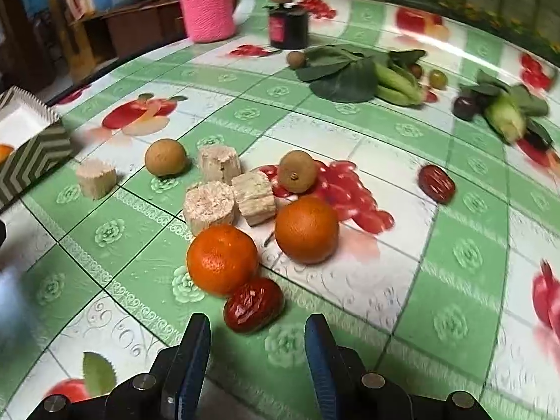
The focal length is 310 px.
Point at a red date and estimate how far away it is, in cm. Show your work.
Position in the image: (253, 305)
Opposite edges: (228, 328), (279, 286)
Apparent span = sqrt((279 - 228)**2 + (328 - 286)**2) = 66 px
Physical span ~ 2.8 cm
Distance = focal length * physical span / apparent span = 310 * 2.8 / 66 = 13.2 cm
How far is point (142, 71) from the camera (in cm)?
35.2
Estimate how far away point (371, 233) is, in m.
0.163
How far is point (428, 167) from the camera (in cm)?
17.1
